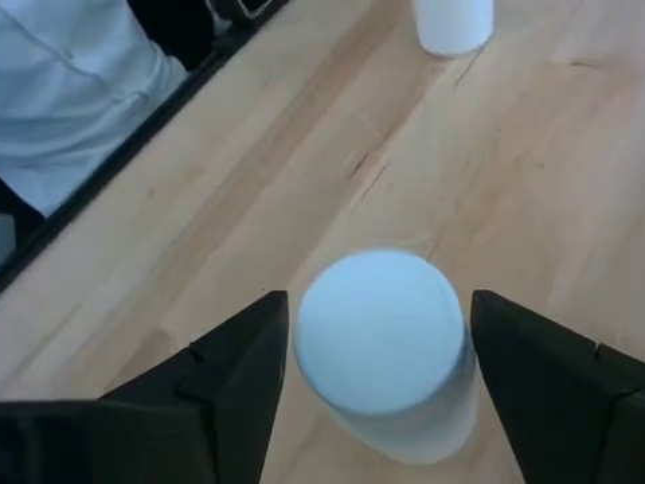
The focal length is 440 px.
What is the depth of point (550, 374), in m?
0.074
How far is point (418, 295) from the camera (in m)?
0.092
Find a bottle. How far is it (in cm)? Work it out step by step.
Position in the image: (453, 20)
Endpoints: (417, 28), (493, 28)
Span in pixels = 493 - 417 = 76 px
Actual span ≈ 4.0 cm
Distance from the camera = focal length · actual span / span in pixels = 440 · 4.0 / 76 = 23.2 cm
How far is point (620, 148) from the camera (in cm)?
17.9
